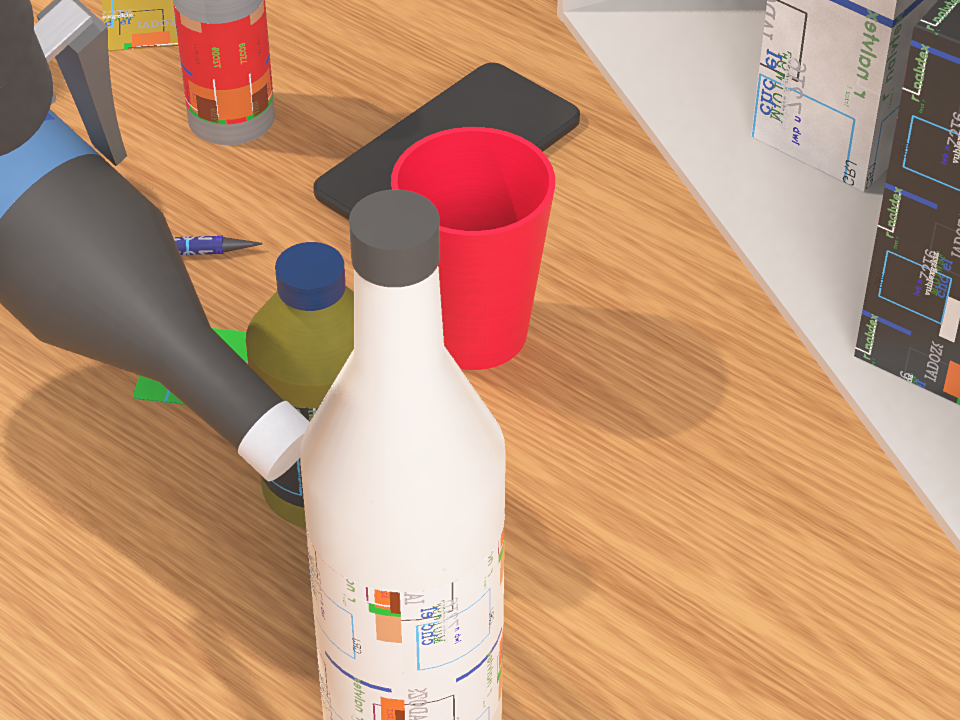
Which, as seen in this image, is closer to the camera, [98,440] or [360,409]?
[360,409]

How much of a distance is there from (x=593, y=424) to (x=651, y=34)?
308 mm

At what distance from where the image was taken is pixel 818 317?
109.4cm

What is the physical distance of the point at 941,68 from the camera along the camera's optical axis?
0.93m

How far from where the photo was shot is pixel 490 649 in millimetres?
846

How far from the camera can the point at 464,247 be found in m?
1.00

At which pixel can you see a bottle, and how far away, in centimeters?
(125, 291), 88.5 centimeters

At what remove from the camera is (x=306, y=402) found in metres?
0.94

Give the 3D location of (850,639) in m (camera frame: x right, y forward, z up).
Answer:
(0.167, 0.960, -0.126)

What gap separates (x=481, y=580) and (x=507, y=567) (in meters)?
0.18

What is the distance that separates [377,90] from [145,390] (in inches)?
10.33

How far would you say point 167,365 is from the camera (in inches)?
35.13

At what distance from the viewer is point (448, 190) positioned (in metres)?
1.07

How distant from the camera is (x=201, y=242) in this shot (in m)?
1.13

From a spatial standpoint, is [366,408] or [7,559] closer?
[366,408]

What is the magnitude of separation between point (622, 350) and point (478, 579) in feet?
1.00

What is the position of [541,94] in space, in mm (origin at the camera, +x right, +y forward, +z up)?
(35, 1218, 151)
